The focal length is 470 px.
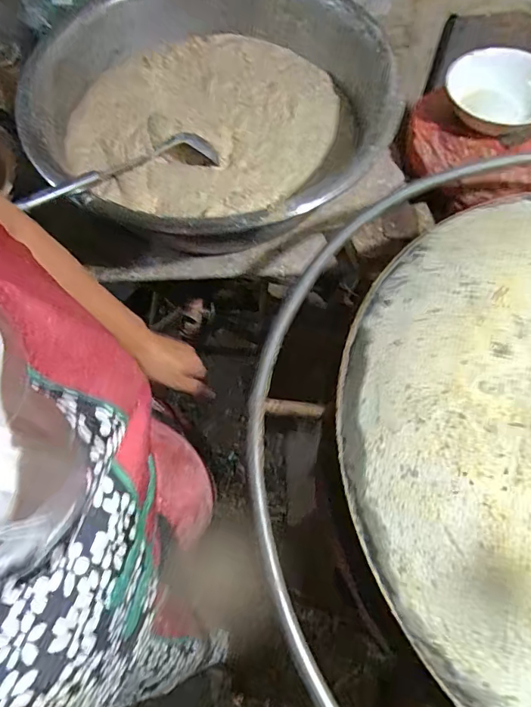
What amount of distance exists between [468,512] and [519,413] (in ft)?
0.380

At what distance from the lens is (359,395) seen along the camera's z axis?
0.499 m

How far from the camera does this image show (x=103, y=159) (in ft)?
2.574

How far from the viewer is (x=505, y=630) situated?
0.412 metres

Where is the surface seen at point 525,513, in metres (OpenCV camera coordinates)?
(0.239, 0.148, 0.449)

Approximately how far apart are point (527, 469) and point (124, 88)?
891 mm

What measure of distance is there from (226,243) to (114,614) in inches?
25.46

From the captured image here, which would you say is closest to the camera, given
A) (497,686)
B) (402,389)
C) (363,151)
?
(497,686)

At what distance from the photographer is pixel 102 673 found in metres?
0.222

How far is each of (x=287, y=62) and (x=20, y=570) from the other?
1014 mm

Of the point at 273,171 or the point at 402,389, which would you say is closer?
the point at 402,389

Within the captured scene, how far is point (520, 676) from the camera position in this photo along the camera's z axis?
398 millimetres

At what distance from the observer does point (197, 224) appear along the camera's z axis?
24.92 inches

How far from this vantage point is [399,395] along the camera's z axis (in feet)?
1.640

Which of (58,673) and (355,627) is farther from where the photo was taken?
(355,627)

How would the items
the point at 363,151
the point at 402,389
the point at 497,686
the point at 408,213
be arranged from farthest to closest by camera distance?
the point at 408,213, the point at 363,151, the point at 402,389, the point at 497,686

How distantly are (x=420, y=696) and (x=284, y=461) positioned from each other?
53.7 cm

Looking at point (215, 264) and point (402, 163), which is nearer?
point (215, 264)

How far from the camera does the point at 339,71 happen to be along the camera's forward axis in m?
0.925

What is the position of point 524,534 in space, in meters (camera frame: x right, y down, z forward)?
(0.235, 0.164, 0.442)

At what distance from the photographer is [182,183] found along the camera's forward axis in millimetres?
793

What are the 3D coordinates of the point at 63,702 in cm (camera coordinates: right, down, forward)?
(-8.6, 14.8, 19.9)
